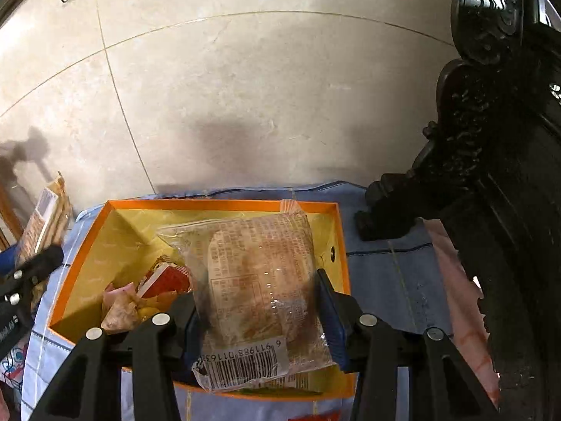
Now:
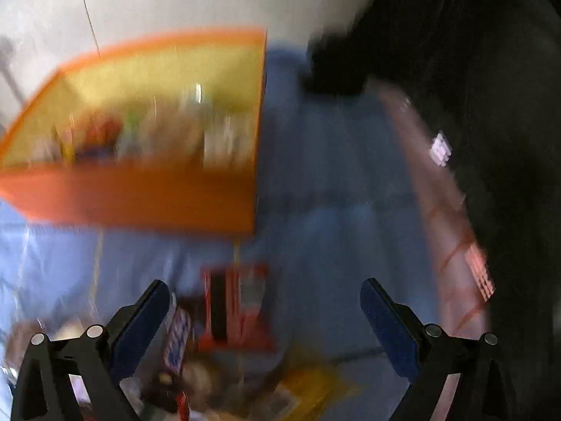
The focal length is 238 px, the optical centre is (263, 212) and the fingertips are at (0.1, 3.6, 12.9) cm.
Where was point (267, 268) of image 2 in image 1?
[338, 414]
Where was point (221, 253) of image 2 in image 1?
[303, 408]
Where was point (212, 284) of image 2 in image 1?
out of view
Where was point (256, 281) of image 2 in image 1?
out of view
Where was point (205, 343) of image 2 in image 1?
out of view
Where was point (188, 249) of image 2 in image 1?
[275, 406]
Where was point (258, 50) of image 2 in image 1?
[334, 222]
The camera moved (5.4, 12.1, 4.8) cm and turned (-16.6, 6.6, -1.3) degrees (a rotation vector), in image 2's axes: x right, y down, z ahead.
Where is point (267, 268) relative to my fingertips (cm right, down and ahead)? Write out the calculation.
Same point in image 1: (338, 414)
Lens distortion: too large to triangulate
Depth by eye ≈ 21.5 cm
Right of the camera = (x - centre x) × depth / focal length = (267 - 263) × 21.5 / 238 = 0.4 cm
Down from the camera = (y - centre y) × depth / focal length = (268 - 212) × 21.5 / 238 = 5.1 cm
Offset = (right, down, depth) - fingertips = (0.4, 5.1, 21.5) - (0.1, 3.6, 12.9) = (0.3, 1.5, 8.6) cm
Between the fingers? no
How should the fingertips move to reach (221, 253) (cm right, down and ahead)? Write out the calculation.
Same point in image 1: (303, 408)
Lens distortion: too large to triangulate
Depth by eye ≈ 21.8 cm
Right of the camera ≈ -4.0 cm
Down from the camera ≈ 3.9 cm
Offset = (right, down, depth) - fingertips = (-4.0, 3.9, 21.8) - (0.1, 3.6, 12.9) = (-4.1, 0.3, 8.9) cm
Between the fingers? no
